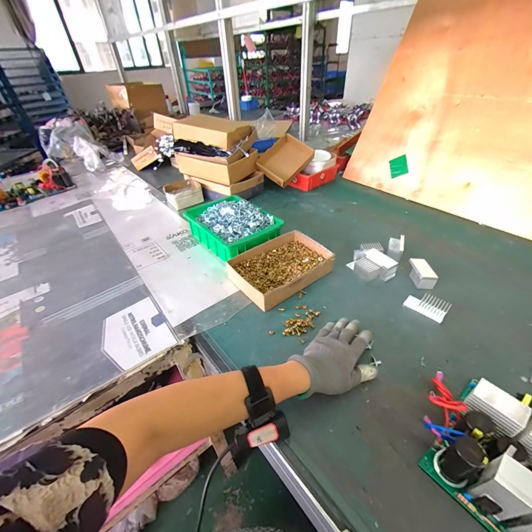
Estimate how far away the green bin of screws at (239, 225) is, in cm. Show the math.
Opposite edges: (183, 213), (283, 224)
Actual span ≈ 27.1 cm
Span in the image = √((283 − 183)² + (224 − 213)²) = 101 px
Focal length ≈ 260 px
Distance = focal length × actual span / span in the image = 260 × 27.1 / 101 = 69.8 cm
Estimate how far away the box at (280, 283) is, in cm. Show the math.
Opposite edges: (240, 290), (318, 242)
Actual span ≈ 20.6 cm
Span in the image = √((318 − 240)² + (290 − 242)²) = 92 px
Distance = focal length × actual span / span in the image = 260 × 20.6 / 92 = 58.2 cm
